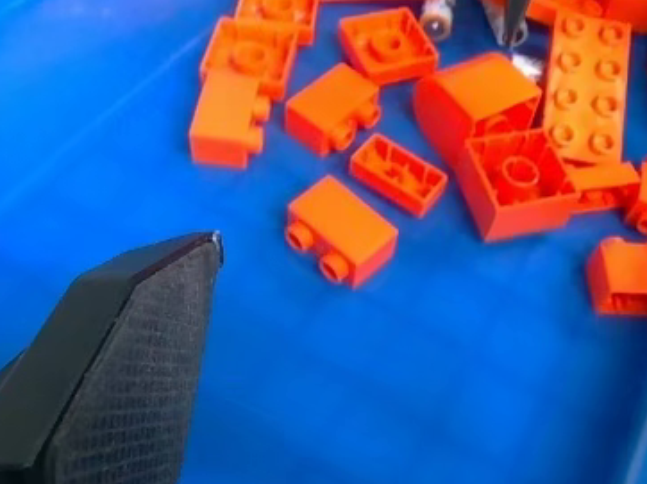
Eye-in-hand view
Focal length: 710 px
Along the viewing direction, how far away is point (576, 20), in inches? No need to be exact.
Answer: 10 in
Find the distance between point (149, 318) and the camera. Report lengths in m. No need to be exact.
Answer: 0.08 m
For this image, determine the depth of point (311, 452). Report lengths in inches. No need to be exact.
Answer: 7 in
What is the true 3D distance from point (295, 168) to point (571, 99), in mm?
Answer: 103 mm
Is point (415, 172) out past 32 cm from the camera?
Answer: no
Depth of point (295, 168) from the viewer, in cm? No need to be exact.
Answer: 24 cm
